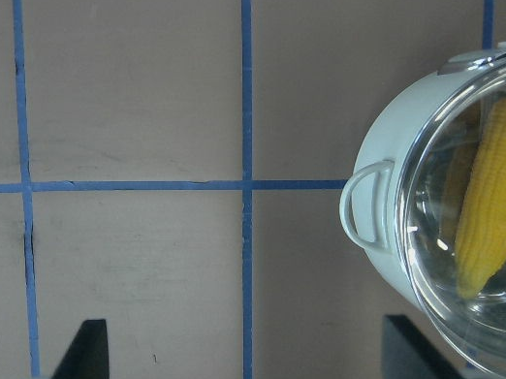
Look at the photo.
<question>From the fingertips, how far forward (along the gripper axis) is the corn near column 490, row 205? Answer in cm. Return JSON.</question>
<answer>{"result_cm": 21.8}</answer>
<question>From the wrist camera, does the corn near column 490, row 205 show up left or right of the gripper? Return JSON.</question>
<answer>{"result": "right"}</answer>
